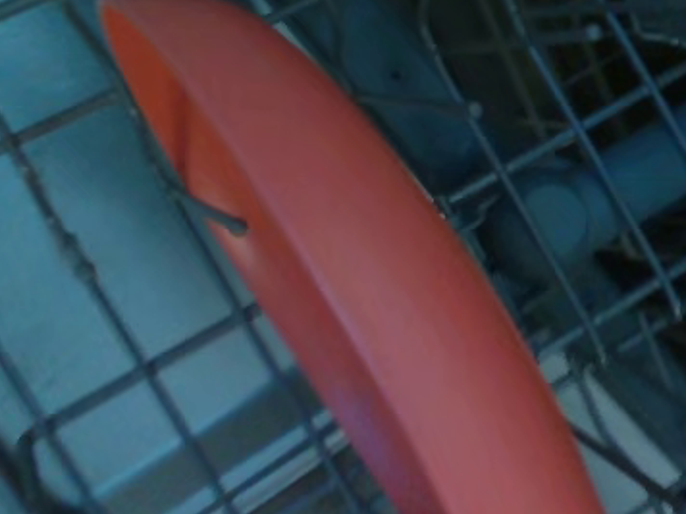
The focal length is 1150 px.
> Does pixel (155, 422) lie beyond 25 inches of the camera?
Nope
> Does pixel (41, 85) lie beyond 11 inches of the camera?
Yep
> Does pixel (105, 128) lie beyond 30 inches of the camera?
Nope
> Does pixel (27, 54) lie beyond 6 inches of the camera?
Yep
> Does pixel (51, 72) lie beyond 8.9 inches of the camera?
Yep
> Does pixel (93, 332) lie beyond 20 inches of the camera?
Nope
